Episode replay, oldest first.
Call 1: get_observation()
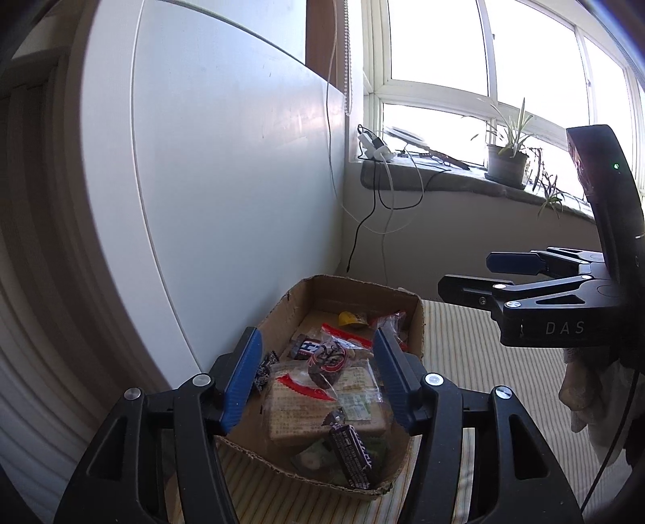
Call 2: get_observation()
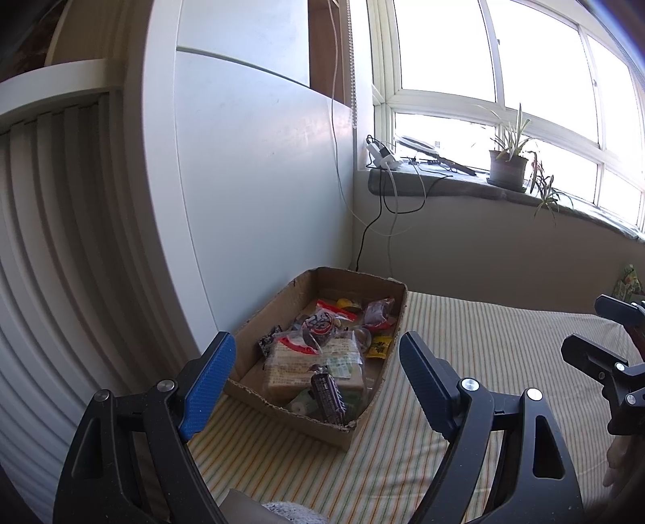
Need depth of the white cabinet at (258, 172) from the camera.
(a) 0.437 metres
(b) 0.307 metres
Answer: (b) 0.307 metres
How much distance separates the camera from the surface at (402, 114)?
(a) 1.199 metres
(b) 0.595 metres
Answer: (a) 1.199 metres
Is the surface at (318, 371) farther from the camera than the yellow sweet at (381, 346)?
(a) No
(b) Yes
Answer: (a) No
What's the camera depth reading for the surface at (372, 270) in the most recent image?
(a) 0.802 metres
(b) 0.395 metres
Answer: (a) 0.802 metres
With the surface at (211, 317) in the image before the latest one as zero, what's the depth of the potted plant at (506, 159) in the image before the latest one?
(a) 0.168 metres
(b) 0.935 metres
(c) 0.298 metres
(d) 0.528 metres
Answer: (c) 0.298 metres
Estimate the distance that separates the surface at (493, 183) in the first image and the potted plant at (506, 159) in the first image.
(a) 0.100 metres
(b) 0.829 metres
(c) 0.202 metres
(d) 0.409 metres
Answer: (a) 0.100 metres
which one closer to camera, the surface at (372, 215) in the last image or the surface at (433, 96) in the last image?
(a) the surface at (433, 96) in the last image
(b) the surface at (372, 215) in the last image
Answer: (b) the surface at (372, 215) in the last image
